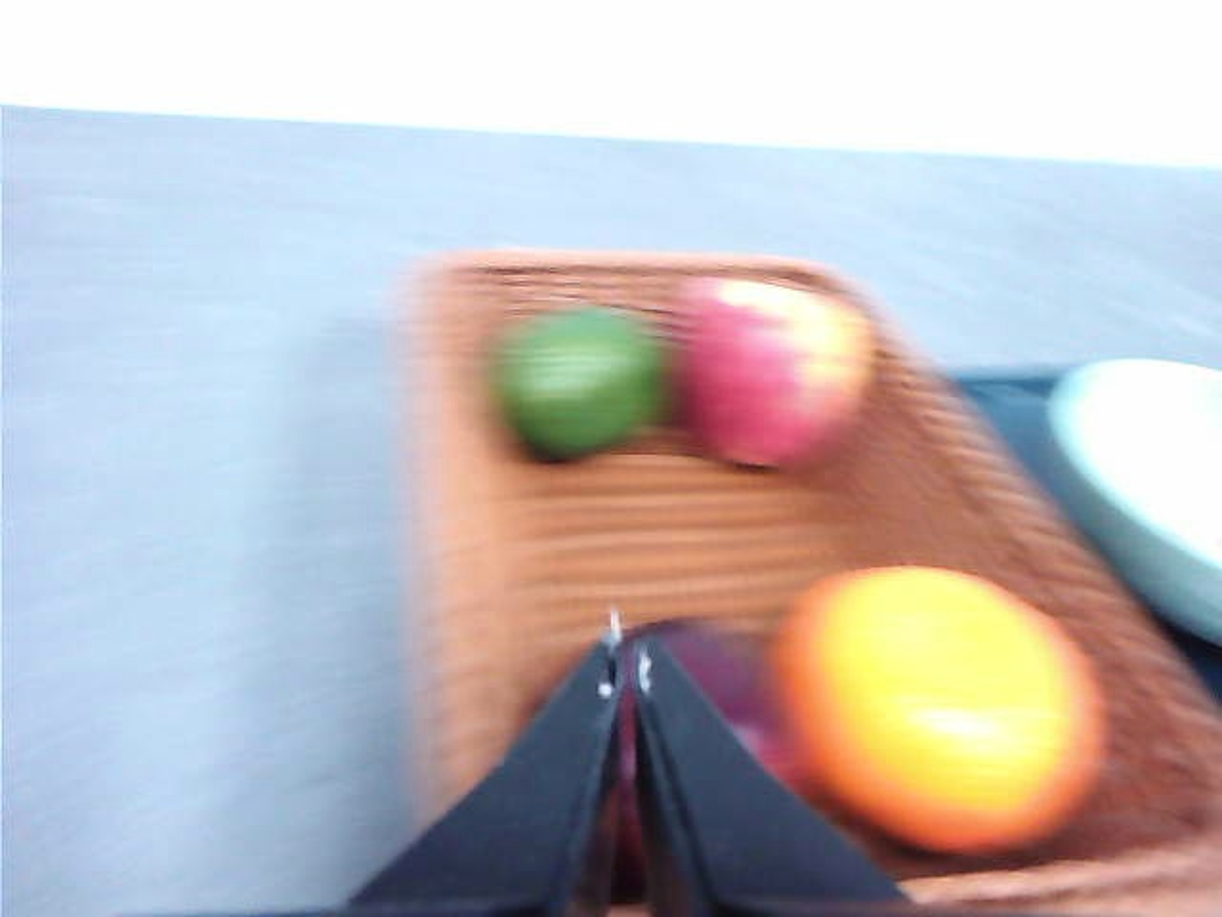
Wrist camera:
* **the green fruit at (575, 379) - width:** 67 mm.
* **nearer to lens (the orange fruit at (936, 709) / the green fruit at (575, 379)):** The orange fruit.
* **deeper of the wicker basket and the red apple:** The red apple.
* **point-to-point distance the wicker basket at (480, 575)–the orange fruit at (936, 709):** 122 mm.
